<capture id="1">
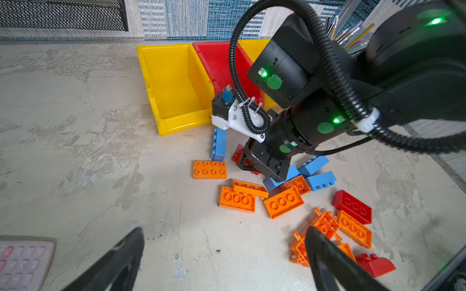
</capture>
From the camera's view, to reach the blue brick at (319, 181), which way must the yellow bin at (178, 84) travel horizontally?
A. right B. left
A
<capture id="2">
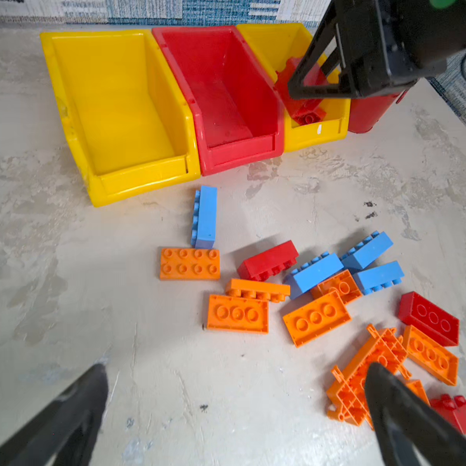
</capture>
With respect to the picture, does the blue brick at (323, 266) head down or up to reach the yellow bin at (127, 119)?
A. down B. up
B
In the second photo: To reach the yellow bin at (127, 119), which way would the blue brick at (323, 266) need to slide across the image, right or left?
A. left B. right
A
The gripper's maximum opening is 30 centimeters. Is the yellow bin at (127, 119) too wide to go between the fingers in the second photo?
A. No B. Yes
A
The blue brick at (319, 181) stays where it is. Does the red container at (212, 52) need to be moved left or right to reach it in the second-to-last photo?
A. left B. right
B
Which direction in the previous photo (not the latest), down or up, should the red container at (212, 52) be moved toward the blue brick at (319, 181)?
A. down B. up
A
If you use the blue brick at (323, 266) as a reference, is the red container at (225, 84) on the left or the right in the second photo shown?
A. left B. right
A
